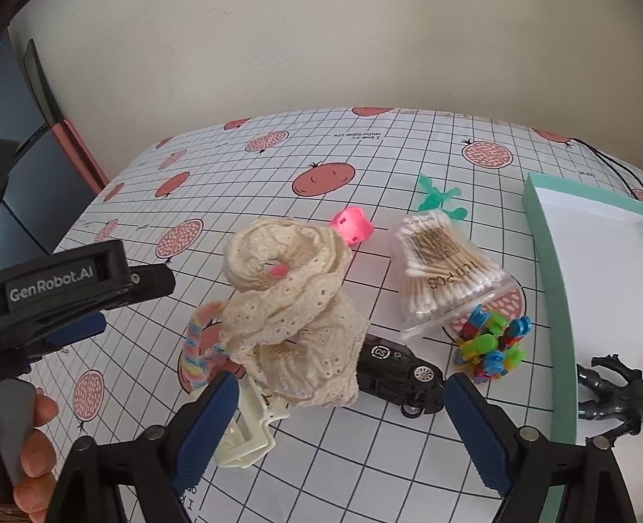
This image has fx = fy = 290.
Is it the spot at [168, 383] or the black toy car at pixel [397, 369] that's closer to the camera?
black toy car at pixel [397, 369]
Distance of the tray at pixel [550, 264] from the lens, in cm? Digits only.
16
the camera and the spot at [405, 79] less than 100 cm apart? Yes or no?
Yes.
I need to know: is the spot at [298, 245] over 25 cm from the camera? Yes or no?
No.
